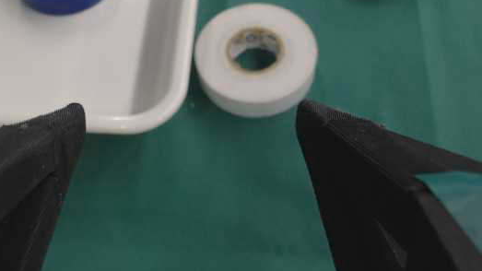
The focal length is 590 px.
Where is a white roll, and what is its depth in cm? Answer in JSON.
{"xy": [249, 93], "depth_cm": 35.0}
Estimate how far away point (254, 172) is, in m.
0.345
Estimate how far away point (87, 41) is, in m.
0.408
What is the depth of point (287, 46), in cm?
36.5
